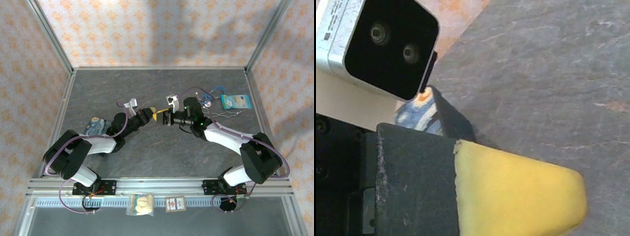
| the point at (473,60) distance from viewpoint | 21.5 inches |
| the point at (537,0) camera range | 20.8 inches |
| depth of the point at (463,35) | 24.6 inches |
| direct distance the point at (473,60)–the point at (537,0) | 5.2 inches |
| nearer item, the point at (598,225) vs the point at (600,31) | the point at (598,225) |
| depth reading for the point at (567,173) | 3.8 inches |
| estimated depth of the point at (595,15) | 16.4 inches |
